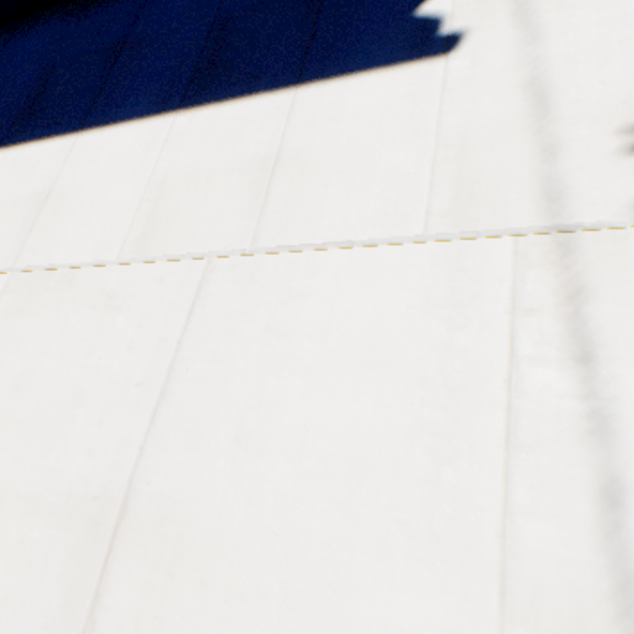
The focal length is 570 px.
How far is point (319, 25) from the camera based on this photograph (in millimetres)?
5831

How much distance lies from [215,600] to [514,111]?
3.78m

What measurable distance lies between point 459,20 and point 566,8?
77 cm

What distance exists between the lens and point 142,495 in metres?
3.31

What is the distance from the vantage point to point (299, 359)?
3.64 metres

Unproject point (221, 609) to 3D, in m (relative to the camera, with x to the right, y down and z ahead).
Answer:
(-0.51, 1.54, 2.84)

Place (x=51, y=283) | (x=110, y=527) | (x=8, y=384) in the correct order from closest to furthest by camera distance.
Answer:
(x=110, y=527), (x=8, y=384), (x=51, y=283)

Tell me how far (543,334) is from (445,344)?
50cm

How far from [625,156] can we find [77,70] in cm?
604

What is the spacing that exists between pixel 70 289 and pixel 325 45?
3.22 m

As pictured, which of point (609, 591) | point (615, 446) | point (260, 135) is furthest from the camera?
point (260, 135)

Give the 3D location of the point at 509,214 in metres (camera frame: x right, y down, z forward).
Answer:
(1.16, -0.62, 3.91)

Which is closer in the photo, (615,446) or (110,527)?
(615,446)

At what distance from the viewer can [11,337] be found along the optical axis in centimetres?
453

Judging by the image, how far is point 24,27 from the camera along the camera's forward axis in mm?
8345

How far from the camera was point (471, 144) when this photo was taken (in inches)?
172

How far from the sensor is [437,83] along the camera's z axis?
484cm

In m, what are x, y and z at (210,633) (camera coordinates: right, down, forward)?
(-0.56, 1.65, 2.78)

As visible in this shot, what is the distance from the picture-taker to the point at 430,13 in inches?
212

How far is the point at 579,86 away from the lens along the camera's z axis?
4383 mm

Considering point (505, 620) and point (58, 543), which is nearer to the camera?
point (505, 620)

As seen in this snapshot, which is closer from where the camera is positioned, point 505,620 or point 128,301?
point 505,620

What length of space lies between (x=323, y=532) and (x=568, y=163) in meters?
2.77
